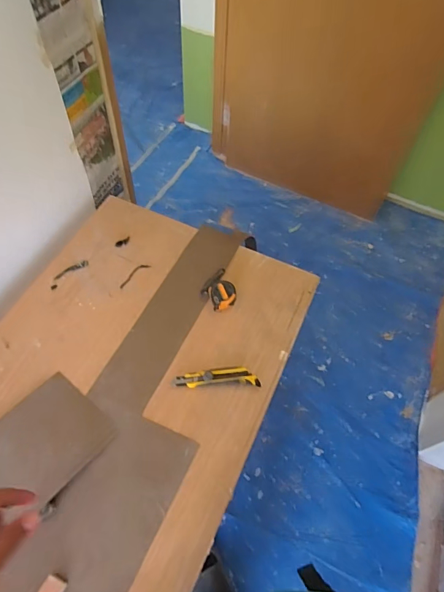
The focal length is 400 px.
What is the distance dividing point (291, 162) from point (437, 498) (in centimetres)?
153.3

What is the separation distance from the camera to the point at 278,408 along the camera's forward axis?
1.429 meters

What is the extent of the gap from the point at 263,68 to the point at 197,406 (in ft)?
5.007

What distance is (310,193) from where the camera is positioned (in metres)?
2.063

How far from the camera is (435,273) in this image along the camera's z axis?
5.966ft

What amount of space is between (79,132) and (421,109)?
51.73 inches

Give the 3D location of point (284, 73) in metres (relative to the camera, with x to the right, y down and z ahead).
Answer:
(0.266, -0.949, 1.715)

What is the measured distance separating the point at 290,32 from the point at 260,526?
1.793 m

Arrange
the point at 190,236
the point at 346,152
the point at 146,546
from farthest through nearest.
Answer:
the point at 346,152
the point at 190,236
the point at 146,546

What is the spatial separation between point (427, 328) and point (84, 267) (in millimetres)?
1390

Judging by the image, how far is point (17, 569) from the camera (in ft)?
2.075

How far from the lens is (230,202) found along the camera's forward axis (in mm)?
1964

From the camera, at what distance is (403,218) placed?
199.8cm

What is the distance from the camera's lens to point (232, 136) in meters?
2.004

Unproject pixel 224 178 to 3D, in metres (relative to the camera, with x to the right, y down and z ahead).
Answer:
(0.014, -0.607, 2.066)

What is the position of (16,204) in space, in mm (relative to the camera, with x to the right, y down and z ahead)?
(-454, -202, 886)

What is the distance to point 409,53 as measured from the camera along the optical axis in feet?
4.714

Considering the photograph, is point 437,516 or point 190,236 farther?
point 437,516

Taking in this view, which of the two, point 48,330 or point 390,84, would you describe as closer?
point 48,330

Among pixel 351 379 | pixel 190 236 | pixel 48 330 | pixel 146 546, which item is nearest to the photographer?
pixel 146 546

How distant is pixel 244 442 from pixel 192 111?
197.6 cm

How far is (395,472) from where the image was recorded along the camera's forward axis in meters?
1.333

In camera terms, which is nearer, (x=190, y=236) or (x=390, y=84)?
(x=190, y=236)
